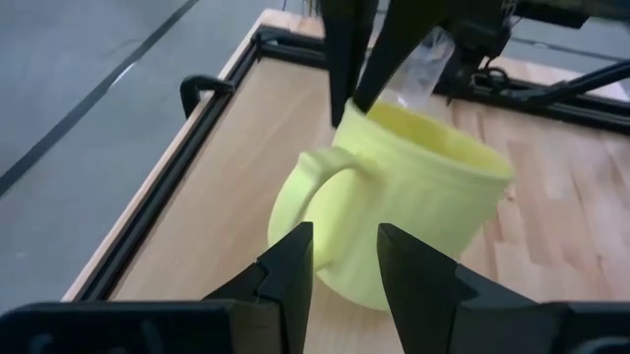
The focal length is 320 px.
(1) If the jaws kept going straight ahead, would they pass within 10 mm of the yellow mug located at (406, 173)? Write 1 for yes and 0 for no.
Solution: 0
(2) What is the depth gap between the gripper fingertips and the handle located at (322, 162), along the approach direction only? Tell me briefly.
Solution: That'd be 12 mm.
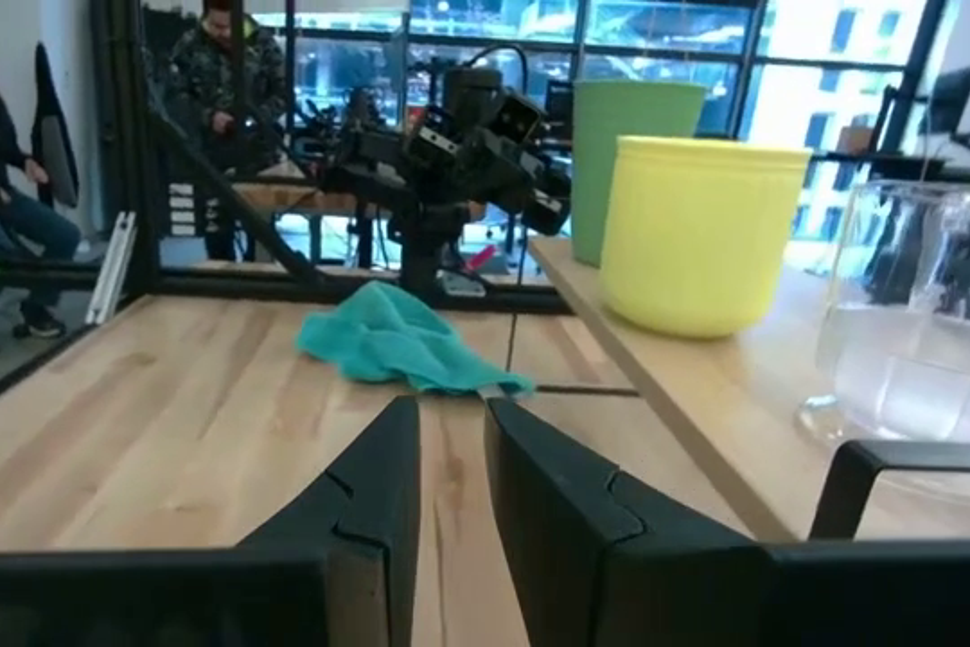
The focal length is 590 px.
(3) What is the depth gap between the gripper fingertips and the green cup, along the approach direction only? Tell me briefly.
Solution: That'd be 292 mm.
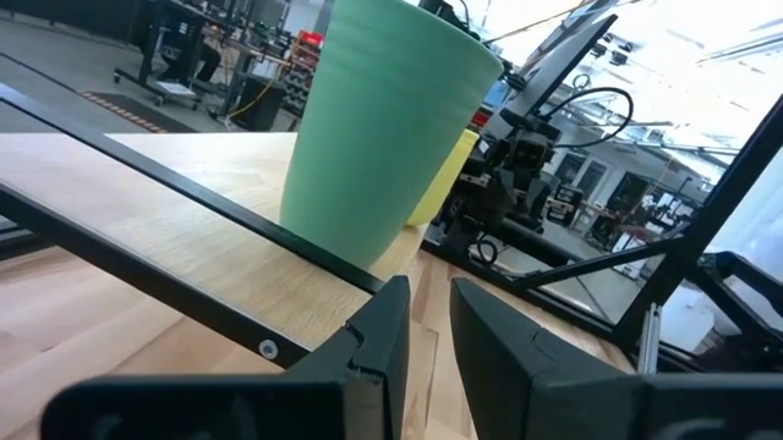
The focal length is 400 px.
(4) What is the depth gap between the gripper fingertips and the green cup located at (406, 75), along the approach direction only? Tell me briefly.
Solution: That'd be 79 mm.
